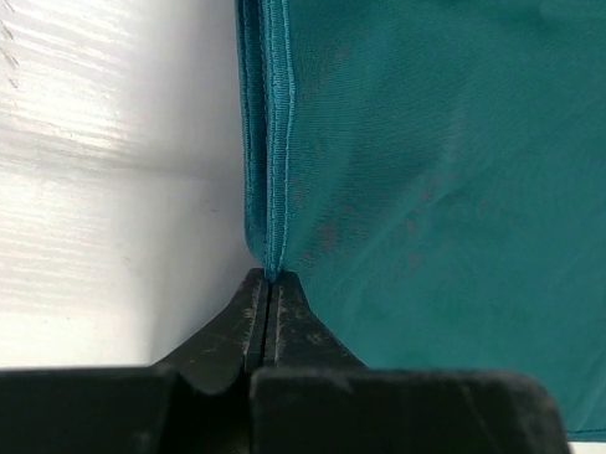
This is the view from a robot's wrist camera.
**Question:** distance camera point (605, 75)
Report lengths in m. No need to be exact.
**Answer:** 0.19 m

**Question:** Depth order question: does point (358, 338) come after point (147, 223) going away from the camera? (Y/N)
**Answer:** Y

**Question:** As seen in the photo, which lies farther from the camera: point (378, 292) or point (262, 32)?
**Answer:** point (378, 292)

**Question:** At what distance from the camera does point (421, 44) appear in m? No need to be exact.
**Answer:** 0.17 m

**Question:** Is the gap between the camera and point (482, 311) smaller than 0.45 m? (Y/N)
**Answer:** Y

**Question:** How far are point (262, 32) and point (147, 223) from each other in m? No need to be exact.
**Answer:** 0.08 m

